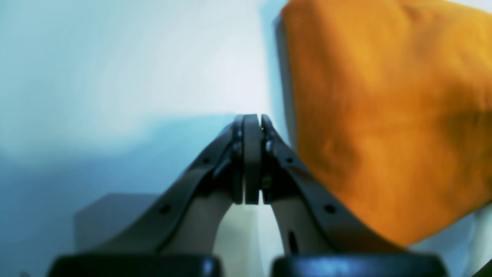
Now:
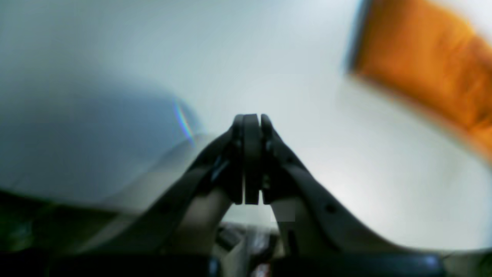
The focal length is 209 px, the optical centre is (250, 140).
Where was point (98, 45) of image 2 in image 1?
out of view
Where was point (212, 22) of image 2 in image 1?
out of view
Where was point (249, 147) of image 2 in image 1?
on the gripper
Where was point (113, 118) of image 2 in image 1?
out of view
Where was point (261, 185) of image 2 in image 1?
on the gripper
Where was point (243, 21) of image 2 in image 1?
out of view
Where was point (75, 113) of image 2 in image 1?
out of view
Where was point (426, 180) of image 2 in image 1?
hidden
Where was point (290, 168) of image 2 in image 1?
on the gripper
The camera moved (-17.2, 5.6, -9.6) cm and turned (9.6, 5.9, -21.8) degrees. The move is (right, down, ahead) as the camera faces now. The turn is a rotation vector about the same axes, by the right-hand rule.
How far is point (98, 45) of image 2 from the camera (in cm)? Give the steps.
In image 1: out of view, so can't triangulate
Estimated depth ≈ 12.9 cm
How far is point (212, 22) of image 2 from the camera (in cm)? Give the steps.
In image 1: out of view, so can't triangulate
Estimated depth ≈ 15.5 cm
